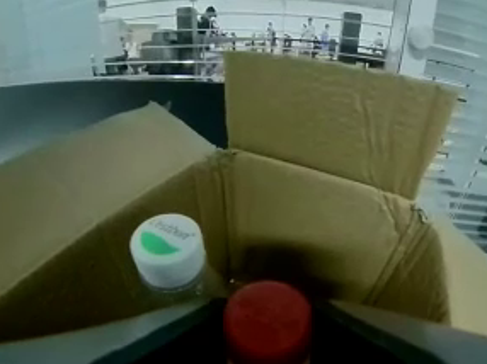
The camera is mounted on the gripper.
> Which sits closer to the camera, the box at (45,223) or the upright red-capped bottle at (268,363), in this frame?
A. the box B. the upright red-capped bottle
B
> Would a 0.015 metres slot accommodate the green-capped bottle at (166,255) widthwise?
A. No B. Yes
A
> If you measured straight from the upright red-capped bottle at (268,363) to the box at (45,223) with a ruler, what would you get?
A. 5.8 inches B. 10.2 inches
A
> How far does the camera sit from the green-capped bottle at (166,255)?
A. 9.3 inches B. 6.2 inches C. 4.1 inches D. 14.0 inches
C
